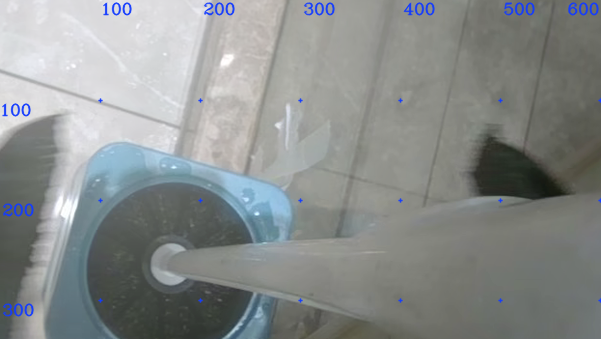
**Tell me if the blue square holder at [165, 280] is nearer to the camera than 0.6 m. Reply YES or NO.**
YES

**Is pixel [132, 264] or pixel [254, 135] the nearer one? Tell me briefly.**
Pixel [132, 264] sits closer.

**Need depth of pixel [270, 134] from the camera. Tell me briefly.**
The camera is 0.418 m from pixel [270, 134].

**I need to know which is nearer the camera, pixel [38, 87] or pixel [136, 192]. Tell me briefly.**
Pixel [136, 192].

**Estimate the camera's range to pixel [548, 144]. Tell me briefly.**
It's roughly 0.578 m from the lens.

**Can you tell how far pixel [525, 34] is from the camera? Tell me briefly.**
About 0.577 m from the camera.

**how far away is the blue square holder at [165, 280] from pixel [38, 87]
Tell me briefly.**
Looks like 0.215 m.

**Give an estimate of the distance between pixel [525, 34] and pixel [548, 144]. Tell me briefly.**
Approximately 0.098 m.

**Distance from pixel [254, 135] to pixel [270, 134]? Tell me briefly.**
Around 0.016 m.

